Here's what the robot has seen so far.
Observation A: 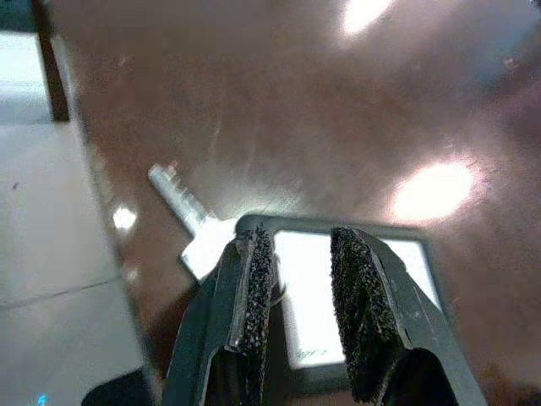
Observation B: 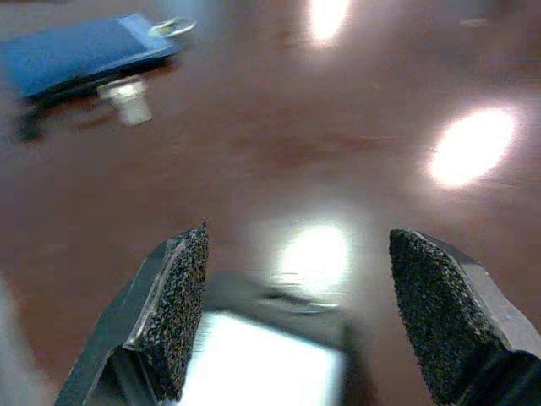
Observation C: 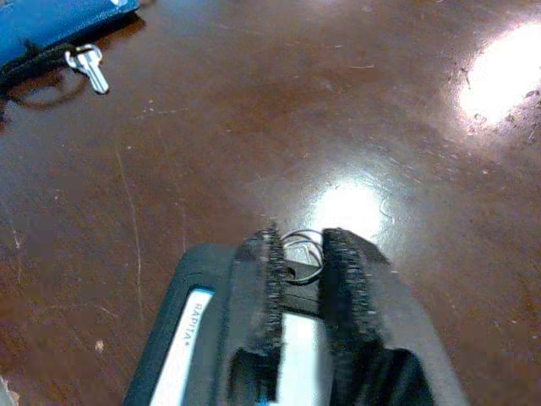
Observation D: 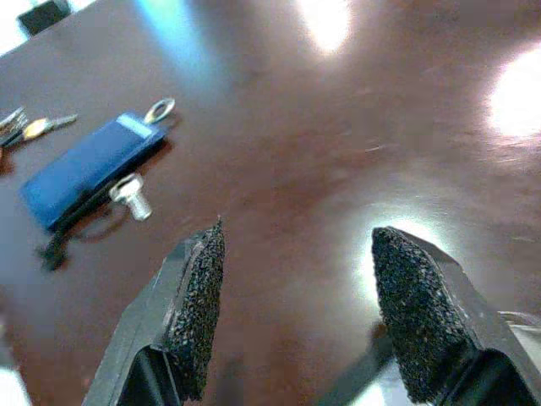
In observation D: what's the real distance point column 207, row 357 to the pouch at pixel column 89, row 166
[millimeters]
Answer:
217
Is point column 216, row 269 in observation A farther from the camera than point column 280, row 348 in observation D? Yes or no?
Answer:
no
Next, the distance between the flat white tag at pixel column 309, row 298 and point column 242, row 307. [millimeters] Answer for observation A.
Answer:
54
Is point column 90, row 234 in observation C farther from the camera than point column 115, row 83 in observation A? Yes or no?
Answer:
no
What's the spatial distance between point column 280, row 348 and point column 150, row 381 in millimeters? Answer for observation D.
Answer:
73
